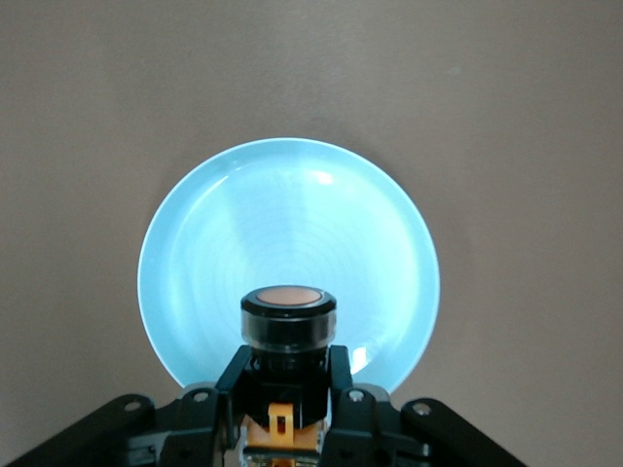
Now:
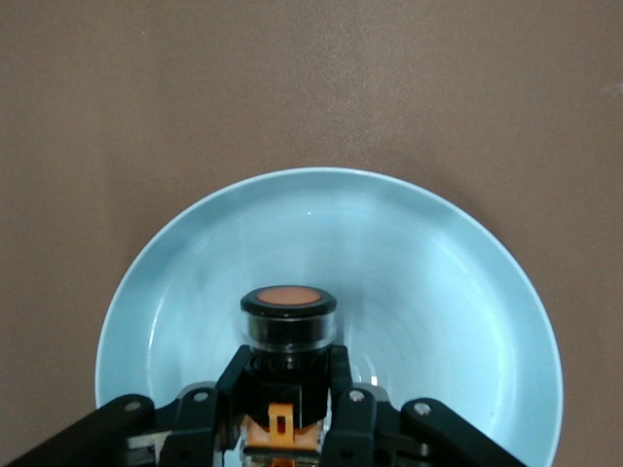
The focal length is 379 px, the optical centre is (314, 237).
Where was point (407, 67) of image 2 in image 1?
[322, 69]
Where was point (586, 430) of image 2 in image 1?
[466, 299]
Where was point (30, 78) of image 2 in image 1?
[66, 99]
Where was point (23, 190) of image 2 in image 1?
[68, 177]
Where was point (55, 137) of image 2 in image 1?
[87, 138]
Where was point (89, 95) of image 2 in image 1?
[108, 107]
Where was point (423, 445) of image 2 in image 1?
on the gripper
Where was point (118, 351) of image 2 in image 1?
[149, 278]
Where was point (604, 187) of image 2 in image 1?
[459, 136]
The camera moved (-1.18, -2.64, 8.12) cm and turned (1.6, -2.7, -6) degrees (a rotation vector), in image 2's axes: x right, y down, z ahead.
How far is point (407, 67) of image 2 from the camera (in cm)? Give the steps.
In image 1: (322, 69)
Lens distortion: small
Corrected for the turn = (322, 69) rotated by (-1.6, 2.7, 6) degrees = (357, 84)
Parallax in x = 357 - 407 = -50 px
Pixels from centre = 357 - 314 = 43 px
Depth = (focal length * move right - pixels from centre * move ahead) / parallax = (379 * (-1.18) - 43 * 8.12) / (-50) = (-447.22 - 349.16) / (-50) = -796.38 / (-50) = 15.9 cm
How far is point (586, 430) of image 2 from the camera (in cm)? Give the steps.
In image 1: (466, 299)
Lens distortion: small
Corrected for the turn = (466, 299) rotated by (-1.6, 2.7, 6) degrees = (480, 328)
Parallax in x = 480 - 586 = -106 px
Pixels from centre = 480 - 314 = 166 px
Depth = (focal length * move right - pixels from centre * move ahead) / parallax = (379 * (-1.18) - 166 * 8.12) / (-106) = (-447.22 - 1347.92) / (-106) = -1795.14 / (-106) = 16.9 cm
